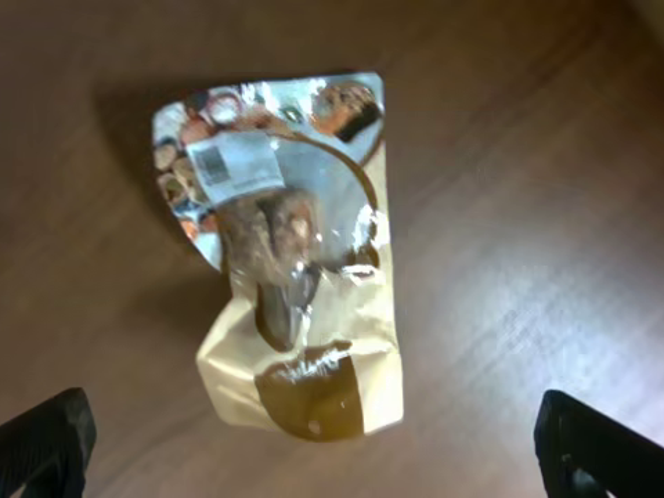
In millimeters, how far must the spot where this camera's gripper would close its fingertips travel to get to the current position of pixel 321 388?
187

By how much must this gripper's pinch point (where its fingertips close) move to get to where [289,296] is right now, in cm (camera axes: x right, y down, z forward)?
(-2.1, -0.6, 17.0)

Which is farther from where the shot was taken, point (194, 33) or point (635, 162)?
point (635, 162)

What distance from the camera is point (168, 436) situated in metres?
0.31

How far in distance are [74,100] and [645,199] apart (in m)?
0.40

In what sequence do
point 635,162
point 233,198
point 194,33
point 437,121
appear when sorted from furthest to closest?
point 635,162
point 437,121
point 194,33
point 233,198

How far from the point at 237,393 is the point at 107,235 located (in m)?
0.13

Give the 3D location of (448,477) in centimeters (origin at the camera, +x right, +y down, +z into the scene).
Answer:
(8.9, 17.5, 34.5)

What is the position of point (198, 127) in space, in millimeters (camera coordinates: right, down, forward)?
(-77, -70, 255)

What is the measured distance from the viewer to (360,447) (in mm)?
330

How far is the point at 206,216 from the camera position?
0.26 meters

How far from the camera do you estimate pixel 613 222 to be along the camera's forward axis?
0.34m

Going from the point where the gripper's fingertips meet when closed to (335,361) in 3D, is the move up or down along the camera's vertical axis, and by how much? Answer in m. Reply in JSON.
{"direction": "down", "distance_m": 0.036}

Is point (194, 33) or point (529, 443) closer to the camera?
point (194, 33)

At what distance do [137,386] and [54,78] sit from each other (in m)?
0.20

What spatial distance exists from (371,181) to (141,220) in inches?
6.03

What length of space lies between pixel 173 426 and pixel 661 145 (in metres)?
0.41

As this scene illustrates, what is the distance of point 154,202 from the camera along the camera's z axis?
0.29 meters

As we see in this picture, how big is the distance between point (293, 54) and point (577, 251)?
0.25 metres

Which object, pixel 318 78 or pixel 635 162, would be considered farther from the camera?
pixel 635 162

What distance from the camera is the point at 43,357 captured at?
0.941 ft

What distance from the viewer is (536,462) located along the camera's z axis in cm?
35.6

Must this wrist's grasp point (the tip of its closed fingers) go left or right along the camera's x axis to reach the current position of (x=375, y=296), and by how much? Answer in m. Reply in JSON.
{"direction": "right", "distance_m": 0.033}

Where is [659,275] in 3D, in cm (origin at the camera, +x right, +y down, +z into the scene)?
(25.1, 2.1, 35.1)

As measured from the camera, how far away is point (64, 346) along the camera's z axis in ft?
0.94

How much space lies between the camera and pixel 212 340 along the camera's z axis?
24.8 cm

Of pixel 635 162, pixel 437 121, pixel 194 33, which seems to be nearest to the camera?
pixel 194 33
